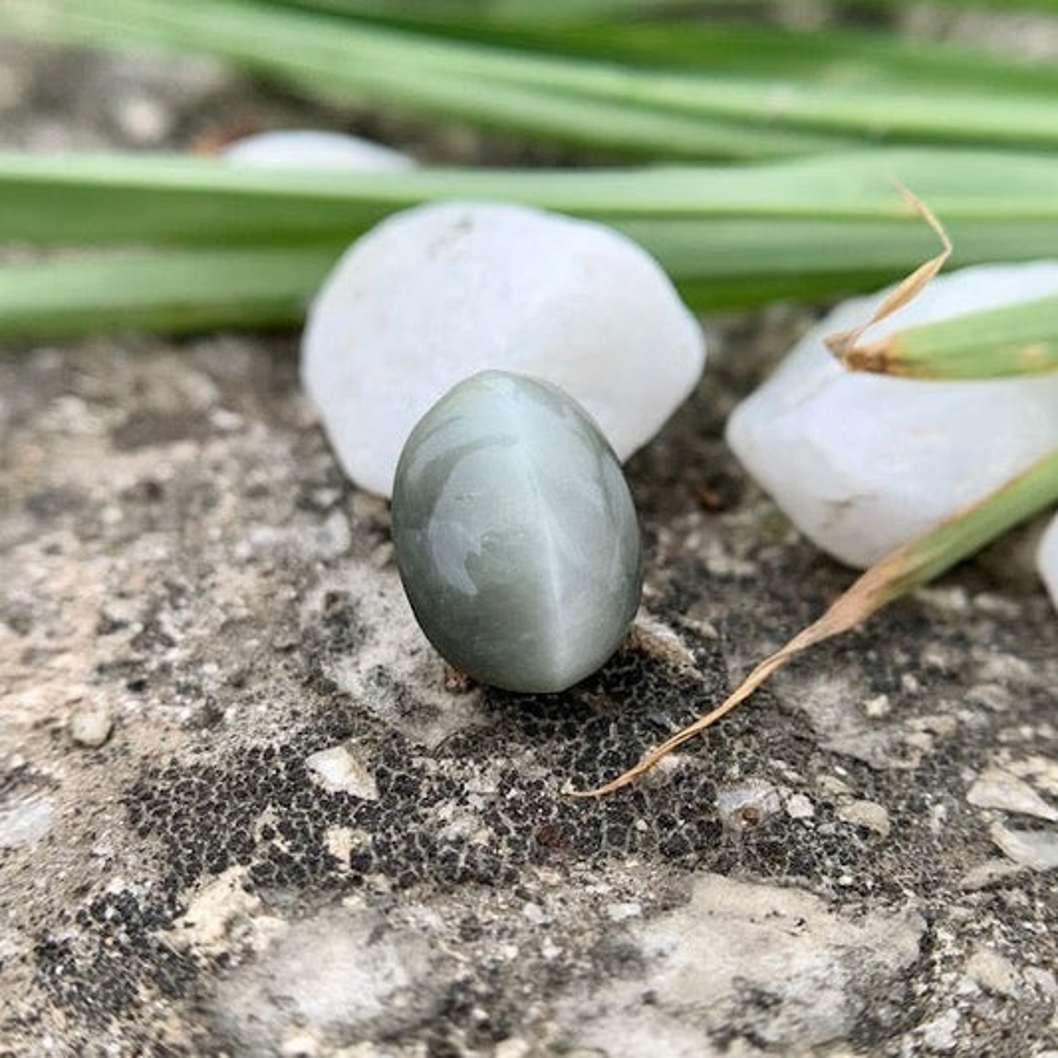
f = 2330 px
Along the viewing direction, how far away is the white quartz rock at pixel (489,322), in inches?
5 inches
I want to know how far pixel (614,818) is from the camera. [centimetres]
10 centimetres
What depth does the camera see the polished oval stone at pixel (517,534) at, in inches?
4 inches
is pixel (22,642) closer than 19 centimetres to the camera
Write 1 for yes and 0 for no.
1
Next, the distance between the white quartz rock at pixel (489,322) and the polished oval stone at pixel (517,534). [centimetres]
2 centimetres
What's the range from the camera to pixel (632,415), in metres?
0.12 metres
